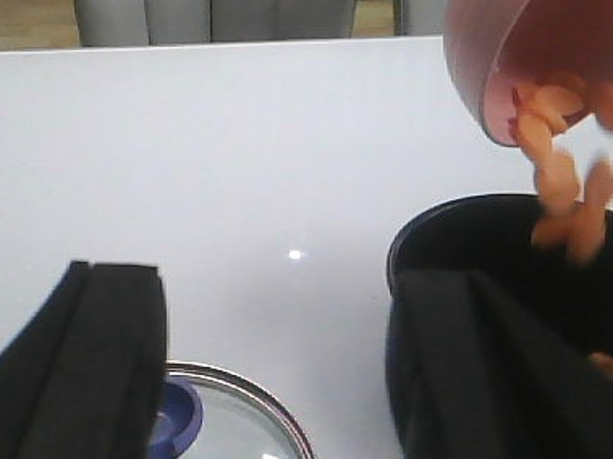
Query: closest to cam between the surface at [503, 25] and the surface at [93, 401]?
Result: the surface at [93, 401]
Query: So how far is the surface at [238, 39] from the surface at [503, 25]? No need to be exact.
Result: 113 cm
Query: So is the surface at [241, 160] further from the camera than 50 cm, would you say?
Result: yep
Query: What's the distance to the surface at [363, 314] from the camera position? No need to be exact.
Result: 52 cm
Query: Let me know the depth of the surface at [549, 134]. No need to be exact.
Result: 36 cm
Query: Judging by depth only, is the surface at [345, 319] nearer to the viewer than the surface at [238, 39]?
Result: yep
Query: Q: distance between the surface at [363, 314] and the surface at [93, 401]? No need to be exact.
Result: 44 cm
